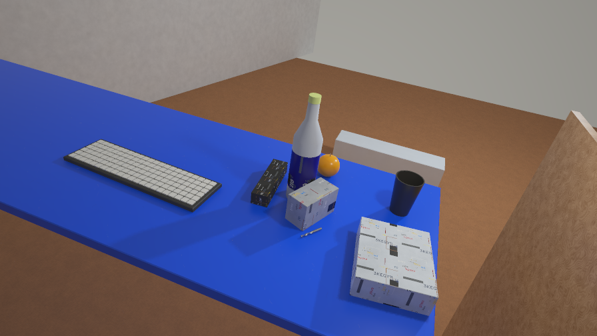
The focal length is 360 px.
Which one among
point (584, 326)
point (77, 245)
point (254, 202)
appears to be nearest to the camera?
point (584, 326)

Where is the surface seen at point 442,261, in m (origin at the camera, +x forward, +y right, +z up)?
(2.198, 0.876, -0.569)

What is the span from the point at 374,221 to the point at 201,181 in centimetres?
47.5

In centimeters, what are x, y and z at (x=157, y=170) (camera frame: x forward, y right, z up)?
(101.4, -39.5, -0.7)

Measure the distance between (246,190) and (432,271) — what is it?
20.43 inches

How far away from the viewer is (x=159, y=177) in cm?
98.5

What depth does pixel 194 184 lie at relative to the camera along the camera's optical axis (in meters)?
0.981

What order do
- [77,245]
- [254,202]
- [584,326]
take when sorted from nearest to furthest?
[584,326] → [254,202] → [77,245]

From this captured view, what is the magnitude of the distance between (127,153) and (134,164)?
6.5 cm

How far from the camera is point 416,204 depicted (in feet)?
3.476

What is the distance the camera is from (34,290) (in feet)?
5.559

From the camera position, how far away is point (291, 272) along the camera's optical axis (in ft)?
2.581

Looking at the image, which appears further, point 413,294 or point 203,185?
point 203,185

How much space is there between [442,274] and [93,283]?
1.869m

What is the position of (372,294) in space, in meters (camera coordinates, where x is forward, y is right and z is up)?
(0.739, 0.150, -0.258)

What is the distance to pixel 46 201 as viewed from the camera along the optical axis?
34.40 inches

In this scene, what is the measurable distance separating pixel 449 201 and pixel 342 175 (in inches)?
75.30

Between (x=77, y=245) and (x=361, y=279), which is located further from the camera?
(x=77, y=245)

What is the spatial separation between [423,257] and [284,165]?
47.0 cm

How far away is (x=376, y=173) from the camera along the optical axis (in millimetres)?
1175

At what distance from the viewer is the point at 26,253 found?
1862 millimetres

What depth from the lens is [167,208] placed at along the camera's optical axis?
0.909 metres
